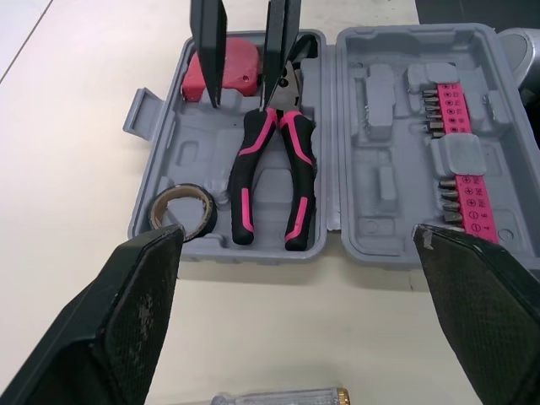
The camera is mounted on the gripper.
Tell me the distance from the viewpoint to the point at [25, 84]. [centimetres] The point at [25, 84] lies at roughly 31.1 centimetres from the camera.
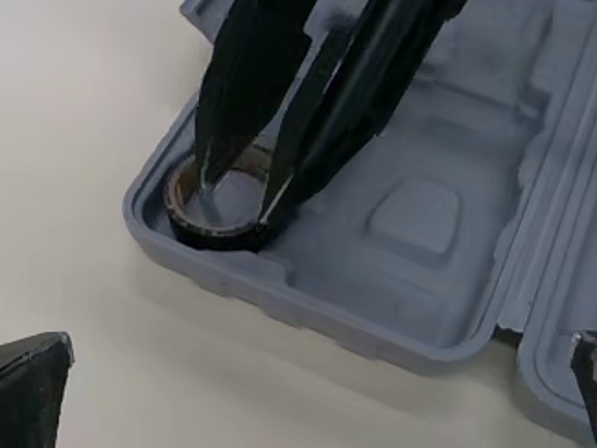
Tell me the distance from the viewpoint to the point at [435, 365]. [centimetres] The point at [435, 365] lies at roughly 20.1 centimetres from the camera.
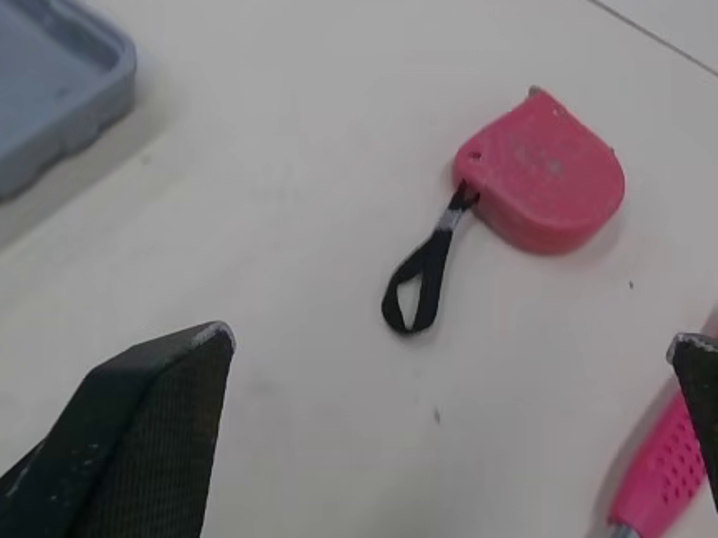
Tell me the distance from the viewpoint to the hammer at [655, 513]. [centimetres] The hammer at [655, 513] lies at roughly 17.7 centimetres from the camera.
